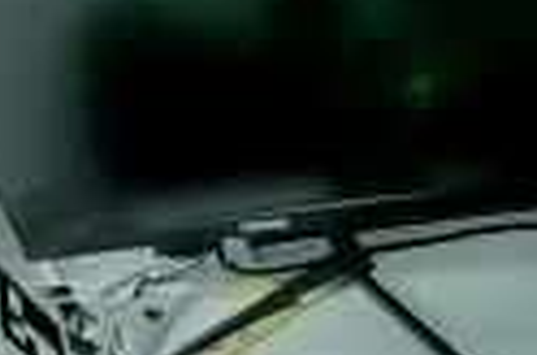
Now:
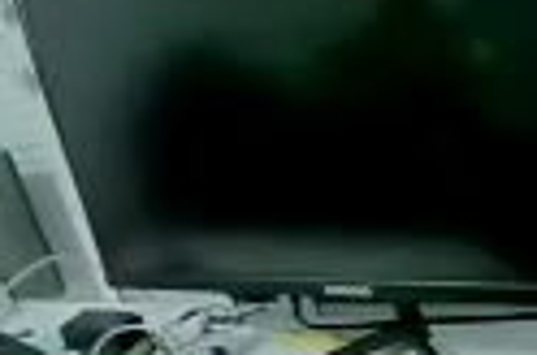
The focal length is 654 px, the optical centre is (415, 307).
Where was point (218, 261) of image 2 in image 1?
[143, 218]
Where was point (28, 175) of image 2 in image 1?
out of view
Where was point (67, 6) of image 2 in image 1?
out of view
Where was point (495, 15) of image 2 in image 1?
out of view
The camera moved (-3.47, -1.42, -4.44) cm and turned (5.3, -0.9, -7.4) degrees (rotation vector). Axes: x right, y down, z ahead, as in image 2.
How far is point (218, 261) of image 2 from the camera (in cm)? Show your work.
Same point in image 1: (143, 218)
Lens distortion: too large to triangulate
Depth ≈ 57.5 cm
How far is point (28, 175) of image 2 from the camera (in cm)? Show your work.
Same point in image 1: out of view, so can't triangulate
Depth ≈ 82.0 cm
